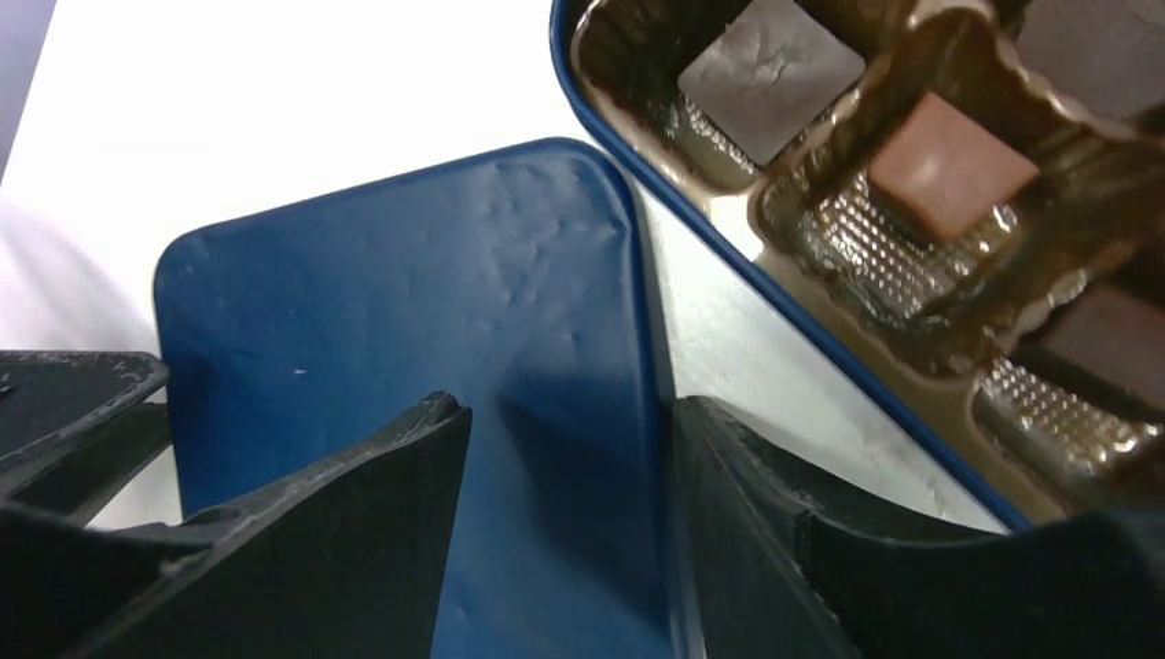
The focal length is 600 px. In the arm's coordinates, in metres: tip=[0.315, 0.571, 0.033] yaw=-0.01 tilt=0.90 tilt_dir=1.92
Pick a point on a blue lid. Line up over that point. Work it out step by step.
Blue lid: at (451, 280)
Where the gripper would land: (578, 397)
Gap right in the image ≈ -0.039 m
Gap up in the image ≈ 0.031 m
Image right, in the arm's axes = (cos(yaw), sin(yaw)) = (cos(-0.01), sin(-0.01)) = (1.000, -0.010)
Image up, in the arm's axes = (-sin(yaw), cos(yaw)) = (0.010, 1.000)
Move = gap right · image right + gap up · image up = -0.039 · (1.000, -0.010) + 0.031 · (0.010, 1.000) = (-0.039, 0.031) m
New position = tip + move = (0.315, 0.571) + (-0.039, 0.031) = (0.276, 0.602) m
Length of the move = √((-0.039)² + 0.031²) = 0.050 m
Lined up to begin with (within 0.02 m)? 0.050 ≥ 0.02, so no
